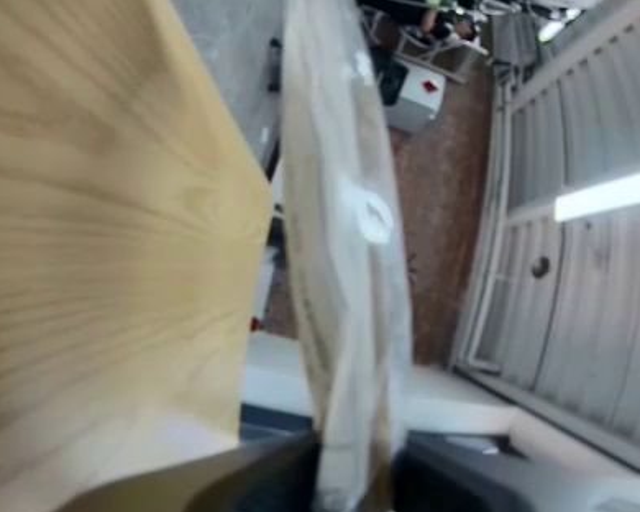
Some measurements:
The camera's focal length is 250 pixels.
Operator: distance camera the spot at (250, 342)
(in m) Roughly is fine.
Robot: Around 1.95 m.
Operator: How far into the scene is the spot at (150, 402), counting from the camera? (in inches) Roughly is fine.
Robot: Around 6 in.
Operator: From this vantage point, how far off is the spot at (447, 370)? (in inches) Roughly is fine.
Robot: Around 97 in.
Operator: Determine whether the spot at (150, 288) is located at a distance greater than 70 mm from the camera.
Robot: Yep.
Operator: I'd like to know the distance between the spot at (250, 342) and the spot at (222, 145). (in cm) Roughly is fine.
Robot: Around 196 cm.
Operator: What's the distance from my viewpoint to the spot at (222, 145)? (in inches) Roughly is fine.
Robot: Around 9 in.
